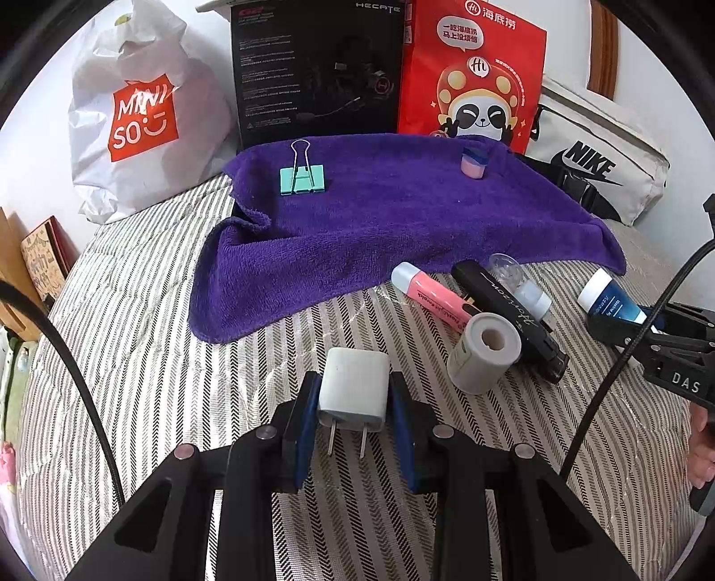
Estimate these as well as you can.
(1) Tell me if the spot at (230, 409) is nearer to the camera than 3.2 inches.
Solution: nope
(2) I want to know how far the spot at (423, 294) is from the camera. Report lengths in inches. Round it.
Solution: The spot at (423, 294) sits about 6 inches away.
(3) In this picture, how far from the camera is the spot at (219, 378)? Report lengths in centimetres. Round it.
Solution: Approximately 13 centimetres.
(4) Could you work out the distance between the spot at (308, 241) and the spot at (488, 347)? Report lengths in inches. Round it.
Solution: Straight line: 4 inches.
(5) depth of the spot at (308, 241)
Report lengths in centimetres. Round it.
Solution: Roughly 14 centimetres.
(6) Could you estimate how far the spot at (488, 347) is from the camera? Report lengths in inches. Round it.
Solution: Depth: 4 inches.
